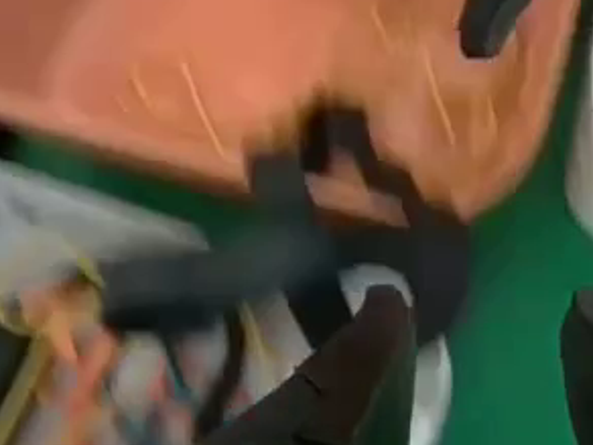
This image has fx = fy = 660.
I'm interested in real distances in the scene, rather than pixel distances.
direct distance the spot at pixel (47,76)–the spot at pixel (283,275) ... 0.151m
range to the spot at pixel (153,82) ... 0.288m
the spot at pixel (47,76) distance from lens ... 0.276m
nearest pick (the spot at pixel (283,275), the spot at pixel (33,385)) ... the spot at pixel (283,275)
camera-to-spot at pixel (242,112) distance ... 0.277m
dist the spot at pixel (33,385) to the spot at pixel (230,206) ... 0.087m
